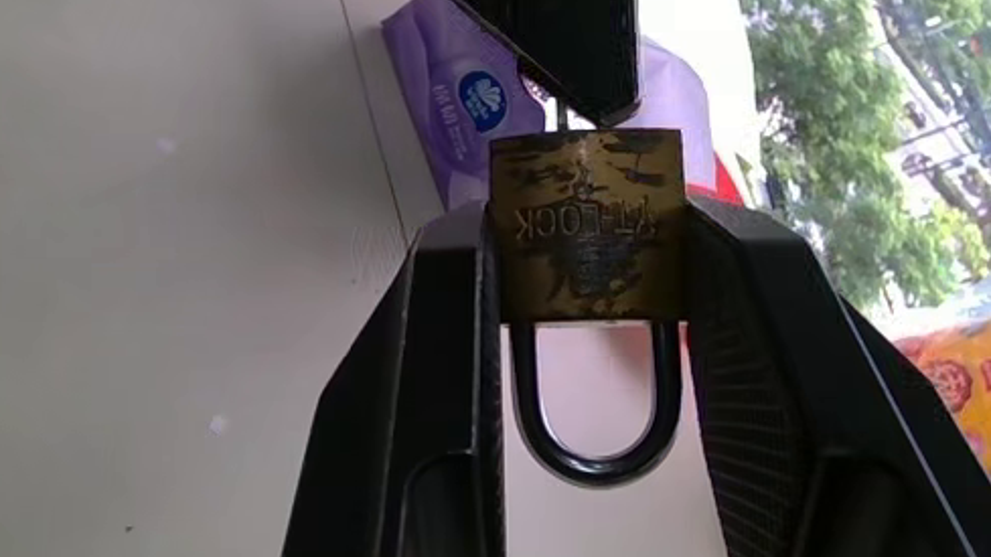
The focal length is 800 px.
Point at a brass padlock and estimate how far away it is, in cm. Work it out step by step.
Position in the image: (586, 203)
Opposite edges: (588, 132), (588, 319)
Apparent span = 319 - 132 = 187 px
Actual span: about 2.2 cm
Depth = focal length * actual span / apparent span = 800 * 2.2 / 187 = 9.4 cm
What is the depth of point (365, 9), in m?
0.37
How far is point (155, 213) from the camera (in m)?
0.25
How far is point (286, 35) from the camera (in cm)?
32.6
